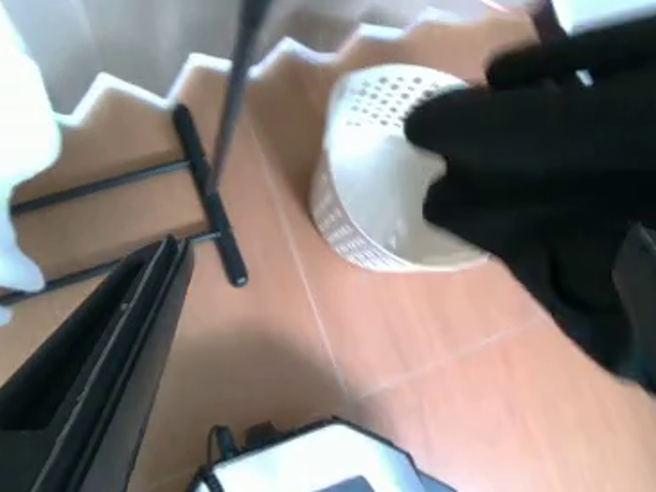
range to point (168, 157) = 125 cm
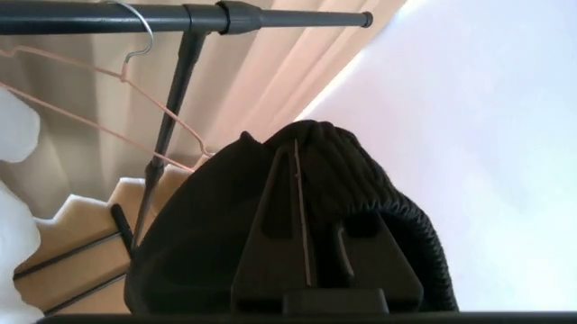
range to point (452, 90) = 101 cm
